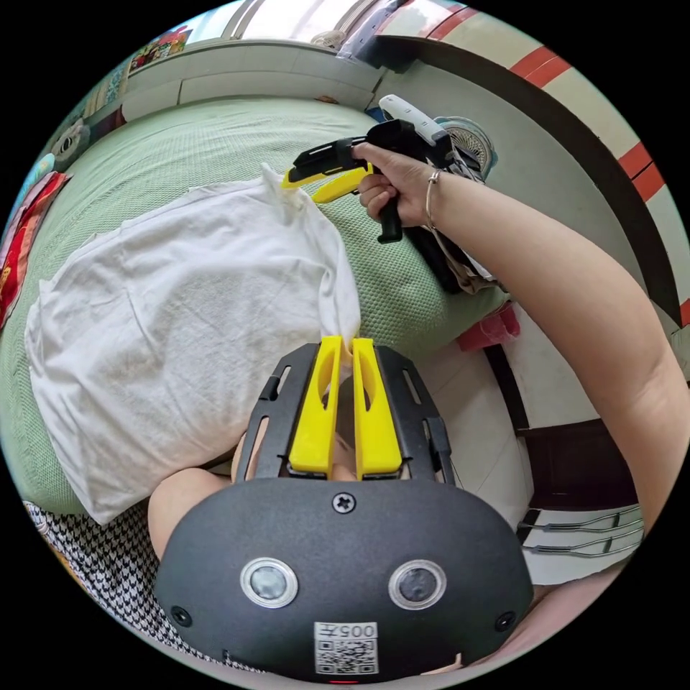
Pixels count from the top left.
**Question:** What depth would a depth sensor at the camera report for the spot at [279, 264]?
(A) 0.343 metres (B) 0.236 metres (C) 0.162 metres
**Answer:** B

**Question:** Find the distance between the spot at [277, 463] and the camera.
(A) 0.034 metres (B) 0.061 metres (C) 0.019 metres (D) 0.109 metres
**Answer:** B

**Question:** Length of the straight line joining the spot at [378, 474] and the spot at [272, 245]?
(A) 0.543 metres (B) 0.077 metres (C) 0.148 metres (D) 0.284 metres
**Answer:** D

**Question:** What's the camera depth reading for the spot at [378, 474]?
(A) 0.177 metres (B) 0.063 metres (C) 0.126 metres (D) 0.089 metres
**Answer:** B

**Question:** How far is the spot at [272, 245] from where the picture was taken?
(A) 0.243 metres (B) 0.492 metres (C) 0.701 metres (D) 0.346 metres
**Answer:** A

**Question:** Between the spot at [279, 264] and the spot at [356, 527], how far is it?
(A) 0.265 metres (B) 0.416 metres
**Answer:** A

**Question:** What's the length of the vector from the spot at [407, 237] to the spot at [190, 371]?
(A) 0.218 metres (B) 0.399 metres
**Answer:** B

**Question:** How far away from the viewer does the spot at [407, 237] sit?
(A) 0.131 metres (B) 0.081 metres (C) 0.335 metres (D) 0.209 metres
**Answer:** C

